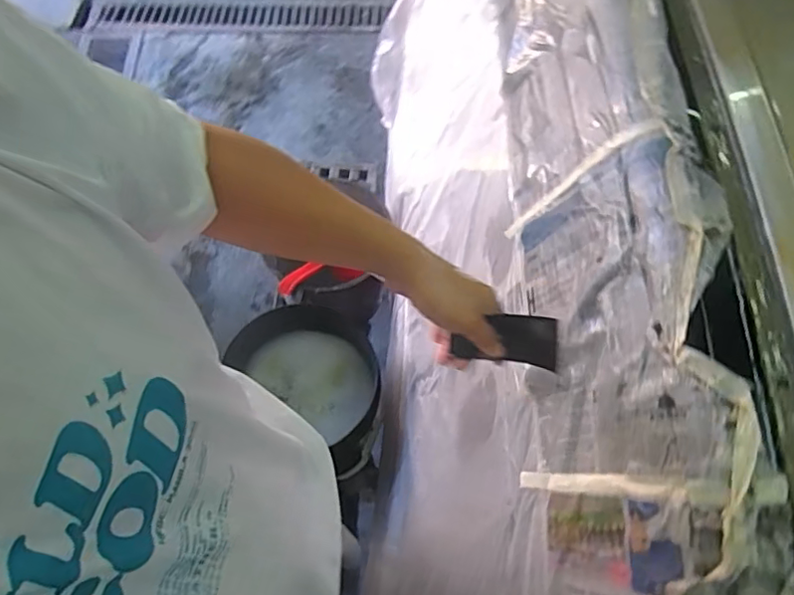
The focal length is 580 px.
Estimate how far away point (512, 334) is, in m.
0.549
